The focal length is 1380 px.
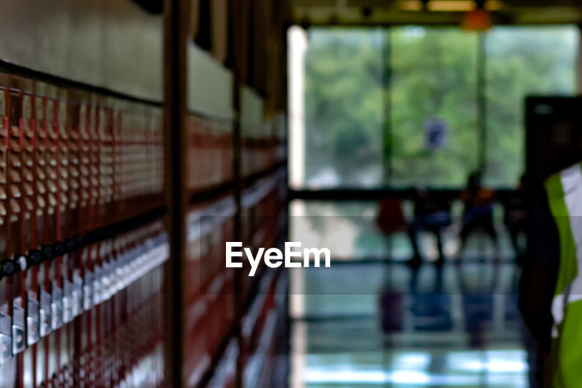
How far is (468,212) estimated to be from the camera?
16.4m

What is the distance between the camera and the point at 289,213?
18.1 m

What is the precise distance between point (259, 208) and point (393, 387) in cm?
328

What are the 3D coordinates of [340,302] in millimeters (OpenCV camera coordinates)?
(465, 1016, 12914)

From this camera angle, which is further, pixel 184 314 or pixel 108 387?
pixel 184 314

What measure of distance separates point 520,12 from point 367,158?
142 inches

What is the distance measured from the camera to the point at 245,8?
902 cm

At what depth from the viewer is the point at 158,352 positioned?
13.4ft

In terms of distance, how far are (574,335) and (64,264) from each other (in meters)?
0.98

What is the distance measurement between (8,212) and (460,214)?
16.8m

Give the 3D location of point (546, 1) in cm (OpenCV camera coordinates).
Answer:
(301, -227, 1622)

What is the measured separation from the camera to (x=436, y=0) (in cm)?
1666

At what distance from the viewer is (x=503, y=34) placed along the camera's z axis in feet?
65.5

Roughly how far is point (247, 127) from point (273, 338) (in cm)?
163

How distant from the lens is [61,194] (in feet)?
8.64

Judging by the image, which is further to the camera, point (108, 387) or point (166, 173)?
point (166, 173)

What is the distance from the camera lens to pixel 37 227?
243 centimetres

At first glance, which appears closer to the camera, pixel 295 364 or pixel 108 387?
pixel 108 387

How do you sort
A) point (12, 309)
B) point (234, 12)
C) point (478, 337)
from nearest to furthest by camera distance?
point (12, 309) < point (234, 12) < point (478, 337)

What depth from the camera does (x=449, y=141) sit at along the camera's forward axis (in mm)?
20134

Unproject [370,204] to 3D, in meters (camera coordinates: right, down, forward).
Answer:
(1.12, 0.15, 19.46)

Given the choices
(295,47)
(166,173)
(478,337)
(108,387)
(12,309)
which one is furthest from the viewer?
(295,47)

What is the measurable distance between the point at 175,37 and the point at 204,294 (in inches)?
55.5
